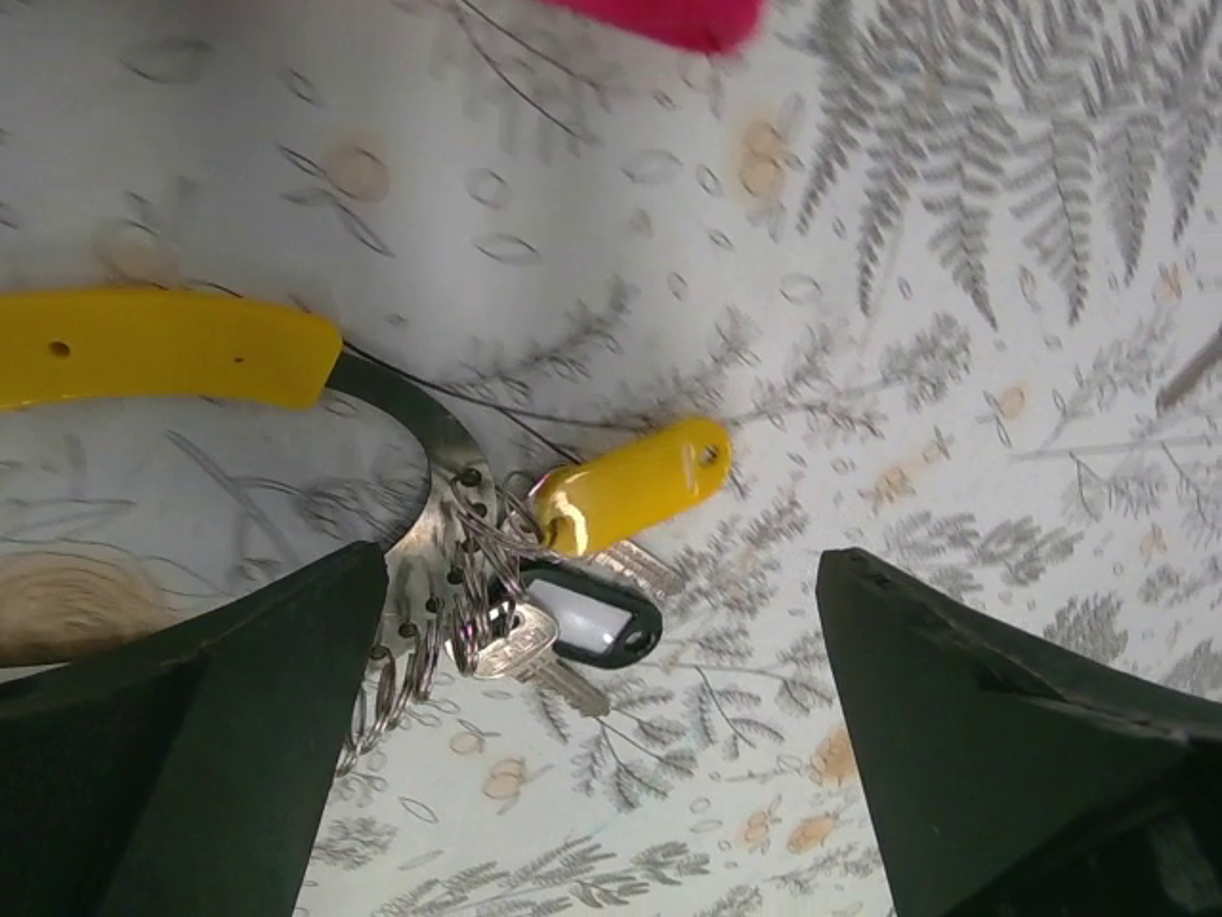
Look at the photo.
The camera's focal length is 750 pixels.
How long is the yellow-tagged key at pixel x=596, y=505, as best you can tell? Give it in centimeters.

4.6 cm end to end.

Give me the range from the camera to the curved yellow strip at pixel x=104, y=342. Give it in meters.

Maybe 0.116 m.

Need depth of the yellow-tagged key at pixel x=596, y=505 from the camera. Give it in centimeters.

Roughly 15.8 cm.

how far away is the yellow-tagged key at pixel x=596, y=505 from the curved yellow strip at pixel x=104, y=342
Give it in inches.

roughly 3.6 in

